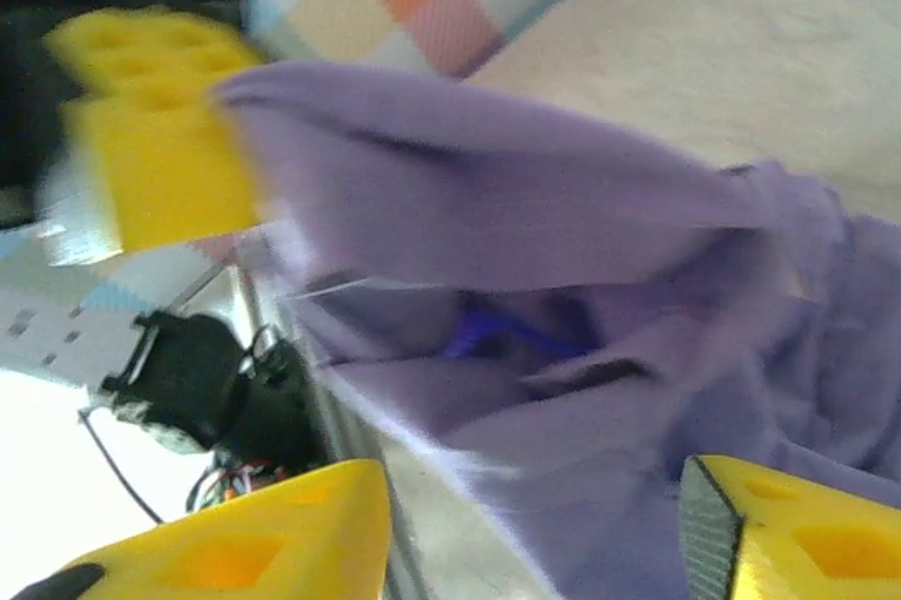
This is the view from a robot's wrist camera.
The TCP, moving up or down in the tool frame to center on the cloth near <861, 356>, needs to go 0.107 metres down.
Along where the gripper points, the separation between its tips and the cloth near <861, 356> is 0.182 metres.
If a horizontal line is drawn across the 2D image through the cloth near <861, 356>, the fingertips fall below it.
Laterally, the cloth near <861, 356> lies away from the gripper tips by 0.155 metres right.
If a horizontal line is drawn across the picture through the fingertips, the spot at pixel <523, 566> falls below it.
